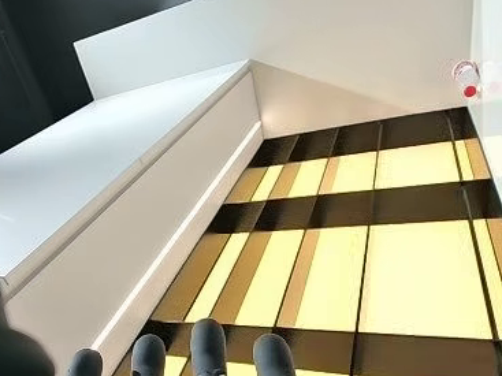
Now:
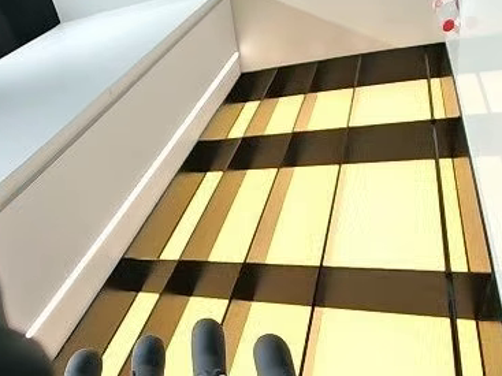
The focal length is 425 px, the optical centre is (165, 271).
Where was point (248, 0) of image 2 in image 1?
[269, 75]
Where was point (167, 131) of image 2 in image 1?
[193, 196]
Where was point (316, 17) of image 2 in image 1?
[335, 87]
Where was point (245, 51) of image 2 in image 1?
[267, 120]
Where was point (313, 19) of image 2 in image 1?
[333, 90]
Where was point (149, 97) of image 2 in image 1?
[176, 166]
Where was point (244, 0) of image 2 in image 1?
[265, 75]
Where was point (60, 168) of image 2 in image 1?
[90, 235]
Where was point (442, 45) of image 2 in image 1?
[464, 109]
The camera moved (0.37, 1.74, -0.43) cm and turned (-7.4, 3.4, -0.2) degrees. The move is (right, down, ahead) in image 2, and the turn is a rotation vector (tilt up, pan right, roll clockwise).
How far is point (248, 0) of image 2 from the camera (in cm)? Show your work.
In image 1: (269, 75)
Lens distortion: too large to triangulate
Depth by eye ≈ 155.8 cm
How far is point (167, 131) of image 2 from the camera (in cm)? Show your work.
In image 1: (193, 196)
Lens distortion: small
With the camera's turn undone = (193, 196) rotated by (7.4, -3.4, 0.2) degrees = (169, 138)
Disparity in y = 138 − 131 = 7 px, too small to triangulate
Depth by eye ≈ 121.4 cm
